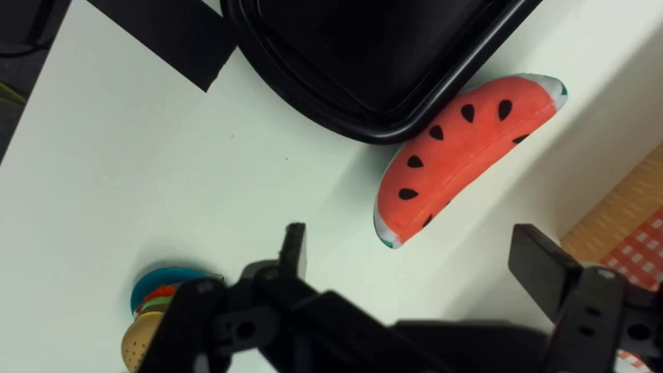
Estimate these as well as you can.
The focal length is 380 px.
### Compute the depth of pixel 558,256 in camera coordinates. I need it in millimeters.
about 127 millimeters

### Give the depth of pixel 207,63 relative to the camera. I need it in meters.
about 0.27 meters

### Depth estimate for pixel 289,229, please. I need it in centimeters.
about 15 centimeters

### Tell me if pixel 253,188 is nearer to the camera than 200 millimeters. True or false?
false

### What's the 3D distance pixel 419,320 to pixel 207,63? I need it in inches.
about 11 inches

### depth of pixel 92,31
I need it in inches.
about 10 inches

